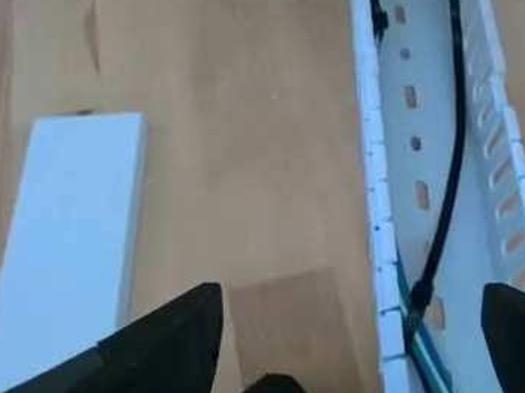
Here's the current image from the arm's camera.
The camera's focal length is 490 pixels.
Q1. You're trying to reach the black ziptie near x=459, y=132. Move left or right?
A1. Looks like right.

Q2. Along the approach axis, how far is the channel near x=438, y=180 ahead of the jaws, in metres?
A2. It's 0.107 metres.

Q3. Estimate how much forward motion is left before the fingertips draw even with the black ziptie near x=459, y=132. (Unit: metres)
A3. Looks like 0.122 metres.

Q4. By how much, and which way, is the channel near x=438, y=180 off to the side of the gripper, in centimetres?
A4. It comes to 4.2 centimetres to the right.

